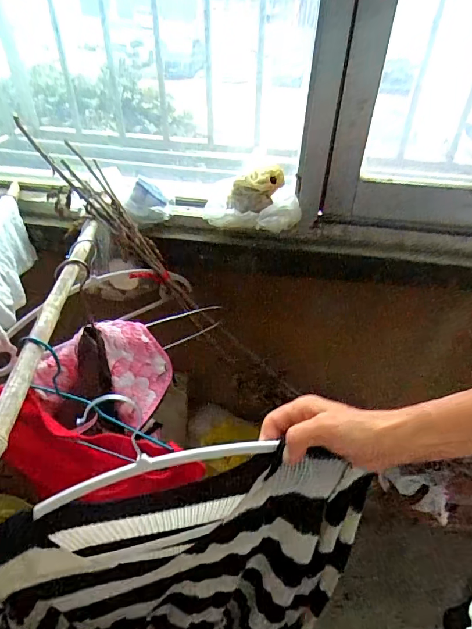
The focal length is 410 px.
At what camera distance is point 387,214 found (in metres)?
0.722

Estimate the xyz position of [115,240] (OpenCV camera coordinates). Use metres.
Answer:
(-0.211, -0.129, 0.709)

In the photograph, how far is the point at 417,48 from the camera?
2.805ft

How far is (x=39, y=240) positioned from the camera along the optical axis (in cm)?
79.6

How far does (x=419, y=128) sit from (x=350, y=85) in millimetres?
570

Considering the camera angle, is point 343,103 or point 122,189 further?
point 122,189

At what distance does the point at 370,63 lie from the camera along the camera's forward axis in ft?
1.952

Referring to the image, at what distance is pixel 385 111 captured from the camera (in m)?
0.942

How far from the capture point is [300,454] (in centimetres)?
36.6

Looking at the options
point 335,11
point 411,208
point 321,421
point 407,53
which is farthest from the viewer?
point 407,53

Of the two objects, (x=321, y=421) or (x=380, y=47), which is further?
(x=380, y=47)

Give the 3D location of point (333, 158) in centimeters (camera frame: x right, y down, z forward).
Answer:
(16.1, -25.6, 66.6)

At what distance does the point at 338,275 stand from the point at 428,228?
177 millimetres

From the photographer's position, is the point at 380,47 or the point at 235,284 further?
the point at 235,284

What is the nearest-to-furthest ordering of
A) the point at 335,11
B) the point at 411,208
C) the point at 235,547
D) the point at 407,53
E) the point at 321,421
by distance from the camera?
the point at 321,421
the point at 235,547
the point at 335,11
the point at 411,208
the point at 407,53

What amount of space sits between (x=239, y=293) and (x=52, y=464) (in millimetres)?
441

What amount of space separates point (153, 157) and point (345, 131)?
592mm

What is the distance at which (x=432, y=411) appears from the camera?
0.365 meters

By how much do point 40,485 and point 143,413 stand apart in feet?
0.650

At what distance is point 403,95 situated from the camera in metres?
0.932

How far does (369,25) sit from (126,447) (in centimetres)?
67.3

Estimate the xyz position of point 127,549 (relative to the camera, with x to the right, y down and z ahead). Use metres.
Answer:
(-0.111, 0.241, 0.417)

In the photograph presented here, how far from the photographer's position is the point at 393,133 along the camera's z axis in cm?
102.2
